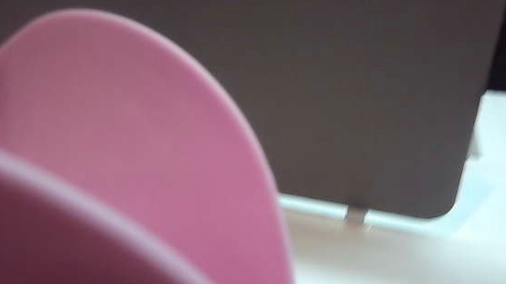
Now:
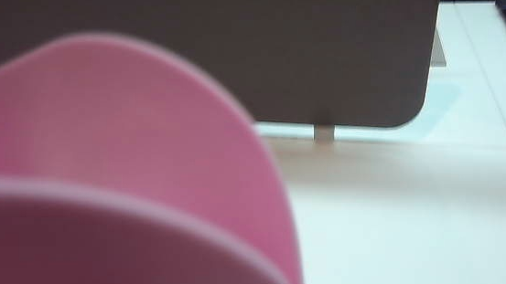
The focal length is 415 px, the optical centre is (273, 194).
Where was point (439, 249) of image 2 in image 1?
out of view
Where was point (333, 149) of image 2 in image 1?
[362, 234]
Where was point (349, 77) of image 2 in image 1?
[384, 170]
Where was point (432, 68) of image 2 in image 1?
[468, 159]
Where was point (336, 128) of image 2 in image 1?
[368, 213]
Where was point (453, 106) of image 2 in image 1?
[484, 203]
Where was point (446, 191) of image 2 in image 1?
out of view
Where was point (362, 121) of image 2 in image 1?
[393, 212]
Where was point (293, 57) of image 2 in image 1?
[333, 147]
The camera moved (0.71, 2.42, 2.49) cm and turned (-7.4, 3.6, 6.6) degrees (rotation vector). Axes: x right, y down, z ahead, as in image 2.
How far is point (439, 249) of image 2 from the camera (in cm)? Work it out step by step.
Same point in image 1: out of view, so can't triangulate
Depth ≈ 32.4 cm
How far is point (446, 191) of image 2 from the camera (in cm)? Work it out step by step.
Same point in image 1: out of view, so can't triangulate
Depth ≈ 38.5 cm
